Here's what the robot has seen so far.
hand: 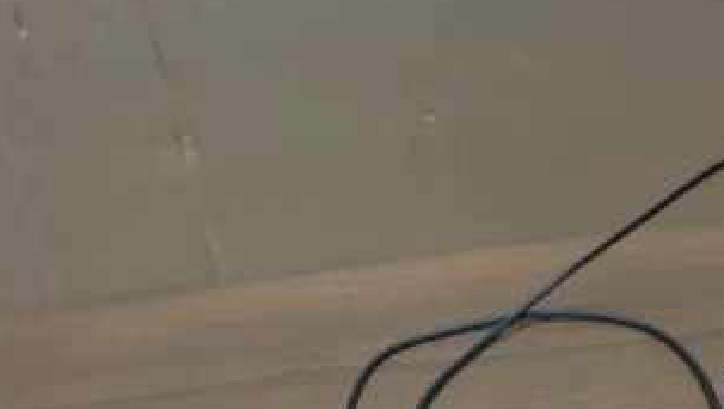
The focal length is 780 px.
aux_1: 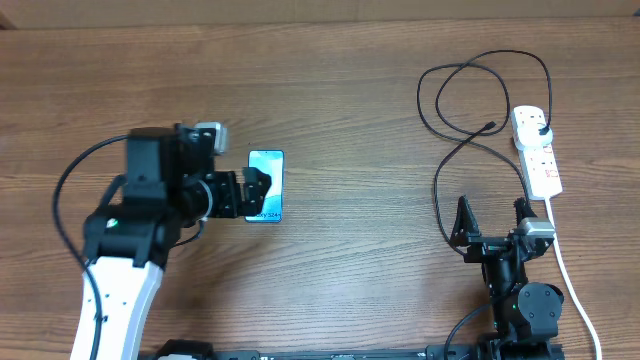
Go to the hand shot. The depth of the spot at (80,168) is 624 mm.
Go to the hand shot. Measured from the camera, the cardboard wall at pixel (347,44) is 583 mm away.
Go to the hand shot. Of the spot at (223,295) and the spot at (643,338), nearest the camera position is the spot at (643,338).
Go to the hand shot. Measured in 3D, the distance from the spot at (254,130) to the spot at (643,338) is 323 mm.
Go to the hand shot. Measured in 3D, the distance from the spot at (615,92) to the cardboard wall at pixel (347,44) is 203 mm.
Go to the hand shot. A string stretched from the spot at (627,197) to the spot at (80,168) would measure 433 mm.
